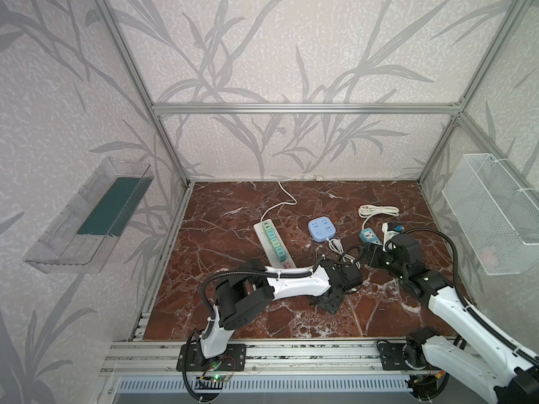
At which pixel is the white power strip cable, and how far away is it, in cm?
(283, 204), 114.6 cm
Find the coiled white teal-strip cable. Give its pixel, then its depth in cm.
(366, 211), 109.9 cm
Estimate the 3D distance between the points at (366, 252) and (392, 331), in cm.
29.7
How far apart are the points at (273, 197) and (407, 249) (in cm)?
69.8
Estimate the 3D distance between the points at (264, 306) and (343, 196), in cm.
80.0
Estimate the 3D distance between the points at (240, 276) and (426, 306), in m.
0.433
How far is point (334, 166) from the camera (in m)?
1.242
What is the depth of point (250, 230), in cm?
106.1
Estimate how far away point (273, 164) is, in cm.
121.8
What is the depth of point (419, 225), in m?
1.085
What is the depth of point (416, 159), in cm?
120.5
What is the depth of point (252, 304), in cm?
46.4
